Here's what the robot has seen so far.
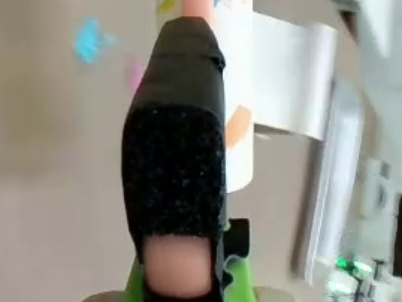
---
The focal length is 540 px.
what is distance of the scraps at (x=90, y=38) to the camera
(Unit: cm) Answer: 31.7 centimeters
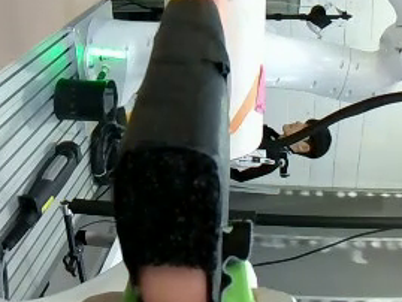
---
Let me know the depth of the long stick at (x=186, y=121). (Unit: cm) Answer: 9.2 centimeters
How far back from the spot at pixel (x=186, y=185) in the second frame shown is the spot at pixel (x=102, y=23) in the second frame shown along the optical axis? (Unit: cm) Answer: 103.1 centimeters
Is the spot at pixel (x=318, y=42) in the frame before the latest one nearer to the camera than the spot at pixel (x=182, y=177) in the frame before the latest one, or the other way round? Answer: The spot at pixel (x=182, y=177) in the frame before the latest one
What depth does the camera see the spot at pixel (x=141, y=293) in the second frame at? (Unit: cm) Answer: 10.5 centimeters
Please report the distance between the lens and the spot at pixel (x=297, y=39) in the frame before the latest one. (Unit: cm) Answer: 50.4 centimeters
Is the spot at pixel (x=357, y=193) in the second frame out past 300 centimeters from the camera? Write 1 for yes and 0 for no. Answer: 1
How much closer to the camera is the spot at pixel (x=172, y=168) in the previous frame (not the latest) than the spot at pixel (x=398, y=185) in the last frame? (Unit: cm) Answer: 447.6 centimeters
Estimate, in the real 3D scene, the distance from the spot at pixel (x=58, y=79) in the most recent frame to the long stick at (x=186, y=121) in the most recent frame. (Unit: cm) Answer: 93.2 centimeters
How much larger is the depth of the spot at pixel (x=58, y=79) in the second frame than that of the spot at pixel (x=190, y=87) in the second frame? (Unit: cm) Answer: 87.7 centimeters
